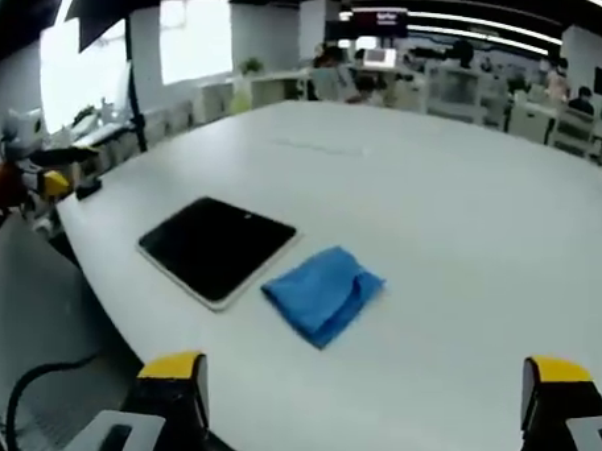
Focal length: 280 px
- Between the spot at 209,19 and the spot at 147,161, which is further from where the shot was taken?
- The spot at 209,19
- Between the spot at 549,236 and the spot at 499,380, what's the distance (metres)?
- Roughly 0.302 m
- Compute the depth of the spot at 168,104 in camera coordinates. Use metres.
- Roughly 4.244 m
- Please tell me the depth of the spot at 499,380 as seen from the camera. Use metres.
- Roughly 0.173 m
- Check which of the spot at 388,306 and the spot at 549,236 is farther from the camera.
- The spot at 549,236
